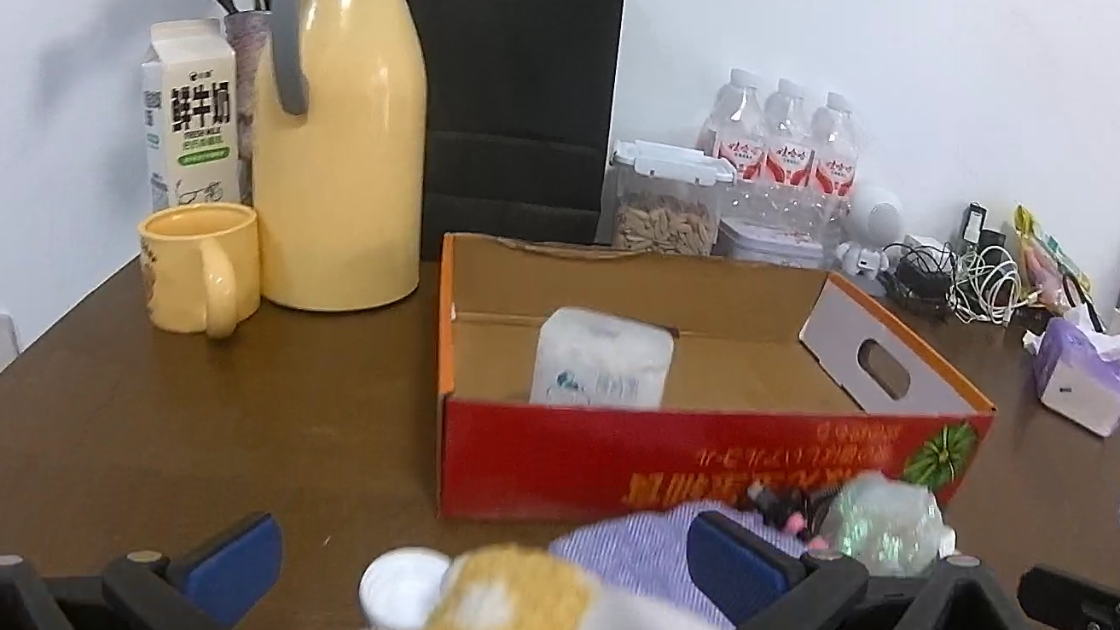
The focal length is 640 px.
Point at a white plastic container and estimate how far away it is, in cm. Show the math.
Pixel: (601, 358)
Opposite edges: (536, 352), (668, 375)
Apparent size = sqrt((668 - 536)^2 + (375 - 352)^2) = 134 px
Real size: about 6.3 cm
Distance = focal length * real size / apparent size = 640 * 6.3 / 134 = 30.1 cm
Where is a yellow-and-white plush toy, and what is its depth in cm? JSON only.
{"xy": [490, 610], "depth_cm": 18.5}
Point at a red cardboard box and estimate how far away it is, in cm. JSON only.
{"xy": [712, 465], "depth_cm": 28.9}
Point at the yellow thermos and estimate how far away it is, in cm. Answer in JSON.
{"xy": [341, 166], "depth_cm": 44.4}
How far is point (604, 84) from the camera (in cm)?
54.1
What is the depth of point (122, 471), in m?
0.305
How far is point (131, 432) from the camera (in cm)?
33.6
